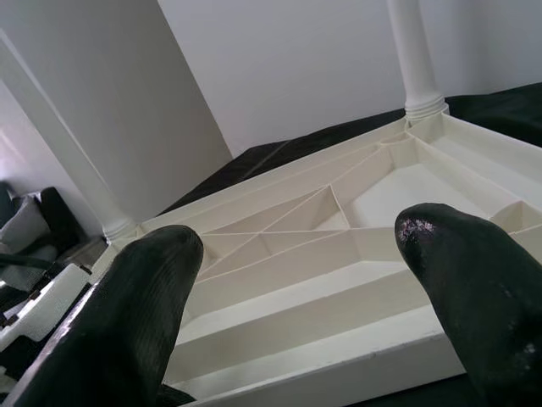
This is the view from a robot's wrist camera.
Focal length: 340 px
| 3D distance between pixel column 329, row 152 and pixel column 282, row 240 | 17 centimetres |
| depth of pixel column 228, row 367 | 22 centimetres |
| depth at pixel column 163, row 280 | 7 centimetres |
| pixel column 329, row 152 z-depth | 41 centimetres |
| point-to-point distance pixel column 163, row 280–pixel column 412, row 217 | 7 centimetres |
